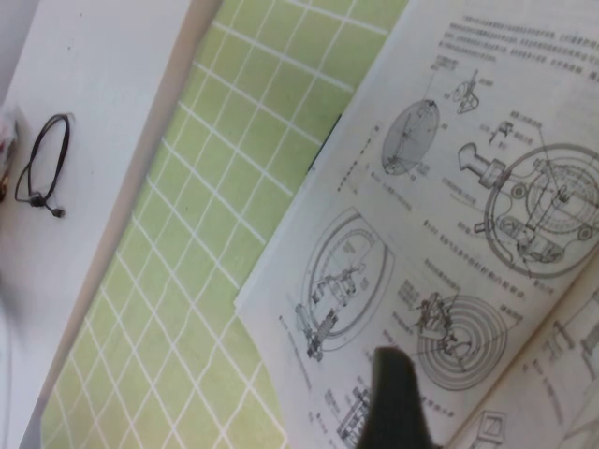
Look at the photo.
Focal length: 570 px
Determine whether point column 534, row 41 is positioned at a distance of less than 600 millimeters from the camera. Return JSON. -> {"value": true}
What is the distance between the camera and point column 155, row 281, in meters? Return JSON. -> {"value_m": 0.493}
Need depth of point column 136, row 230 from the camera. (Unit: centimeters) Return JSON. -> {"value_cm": 53.8}
